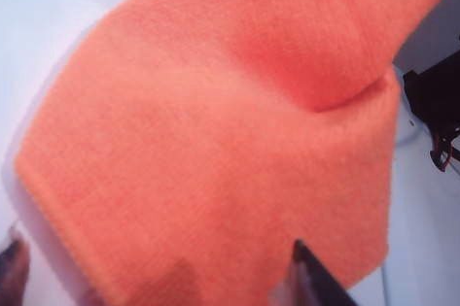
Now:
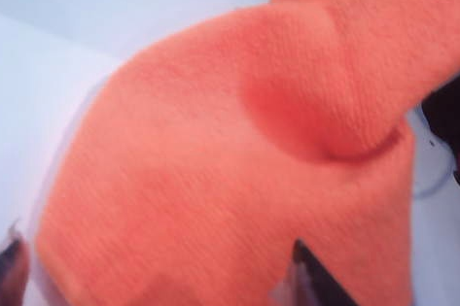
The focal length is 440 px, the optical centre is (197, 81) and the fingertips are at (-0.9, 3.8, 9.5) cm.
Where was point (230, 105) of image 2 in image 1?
[221, 52]
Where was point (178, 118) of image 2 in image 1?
[169, 63]
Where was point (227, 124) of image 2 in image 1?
[218, 72]
